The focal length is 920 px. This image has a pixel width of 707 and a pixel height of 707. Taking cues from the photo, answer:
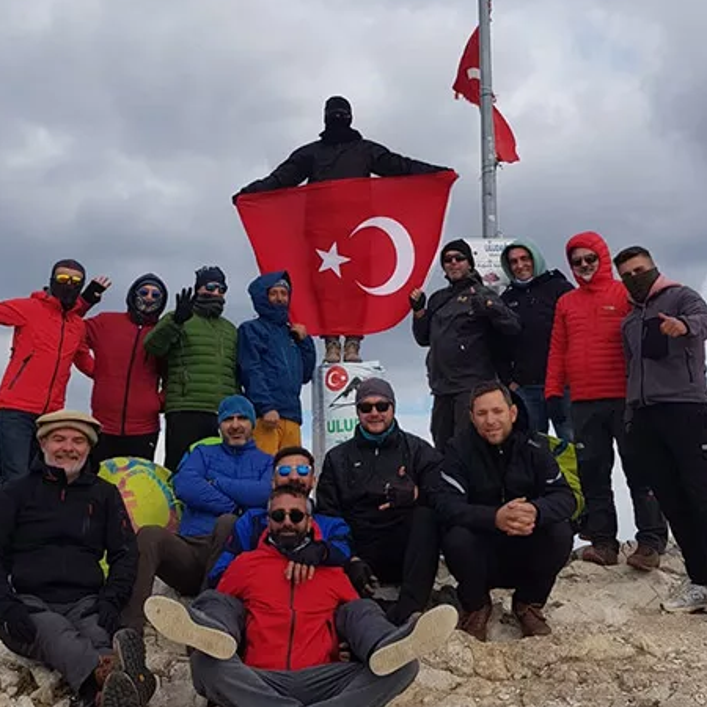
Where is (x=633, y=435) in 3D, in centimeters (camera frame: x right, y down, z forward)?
(206, 61, 677)

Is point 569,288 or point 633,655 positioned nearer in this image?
point 633,655

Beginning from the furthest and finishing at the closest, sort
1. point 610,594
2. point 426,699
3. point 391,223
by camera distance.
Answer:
point 391,223
point 610,594
point 426,699

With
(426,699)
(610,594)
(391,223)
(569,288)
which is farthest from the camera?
(391,223)

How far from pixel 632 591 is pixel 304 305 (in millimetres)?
4720

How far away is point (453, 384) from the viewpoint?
797 centimetres

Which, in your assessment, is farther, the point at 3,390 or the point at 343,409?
the point at 343,409

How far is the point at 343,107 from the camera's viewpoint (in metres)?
10.3

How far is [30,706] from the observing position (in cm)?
514

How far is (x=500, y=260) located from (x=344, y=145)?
2.21 meters

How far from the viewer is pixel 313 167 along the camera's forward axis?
34.0 ft

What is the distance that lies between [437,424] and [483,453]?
2.00 m

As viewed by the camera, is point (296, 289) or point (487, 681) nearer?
point (487, 681)

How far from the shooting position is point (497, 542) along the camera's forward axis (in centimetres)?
608

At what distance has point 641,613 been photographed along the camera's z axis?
269 inches

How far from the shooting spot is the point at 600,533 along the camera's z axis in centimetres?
776

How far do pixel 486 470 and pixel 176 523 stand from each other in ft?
8.69

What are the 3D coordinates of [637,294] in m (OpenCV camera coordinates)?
(2.07, -0.43, 6.79)

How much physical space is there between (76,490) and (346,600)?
1.87 metres

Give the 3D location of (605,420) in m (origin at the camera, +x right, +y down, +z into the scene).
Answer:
(2.02, 0.54, 7.38)

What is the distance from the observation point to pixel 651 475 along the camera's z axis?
6676 millimetres

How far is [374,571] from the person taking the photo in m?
6.51

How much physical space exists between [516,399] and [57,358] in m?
3.85
